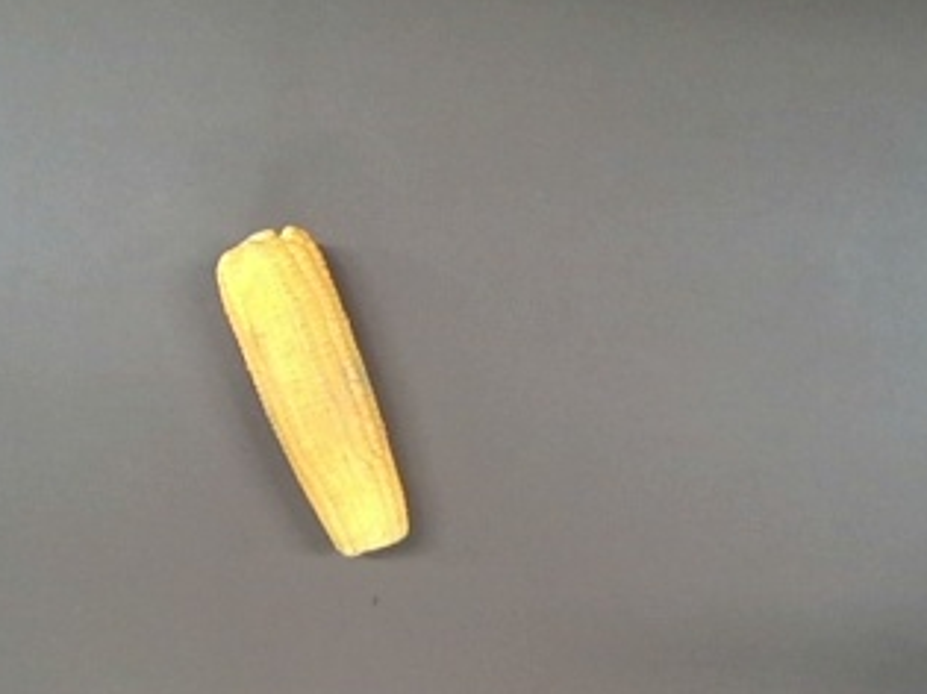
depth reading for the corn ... 508 millimeters
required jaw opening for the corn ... 49 millimeters
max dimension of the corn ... 153 millimeters
